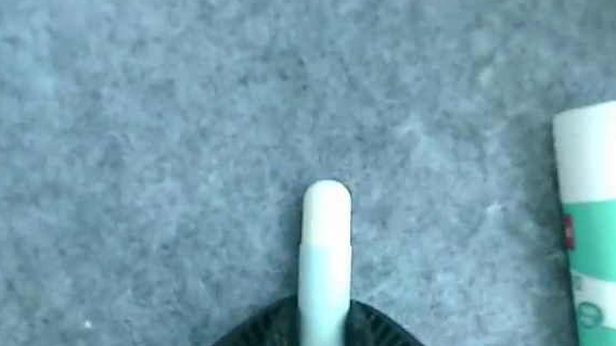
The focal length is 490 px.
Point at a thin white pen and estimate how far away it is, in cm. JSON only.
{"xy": [324, 243], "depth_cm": 10.8}
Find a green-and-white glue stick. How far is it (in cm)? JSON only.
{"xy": [608, 284], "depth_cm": 11.1}
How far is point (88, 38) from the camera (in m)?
0.11
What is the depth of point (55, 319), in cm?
11.4
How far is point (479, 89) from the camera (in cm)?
12.3
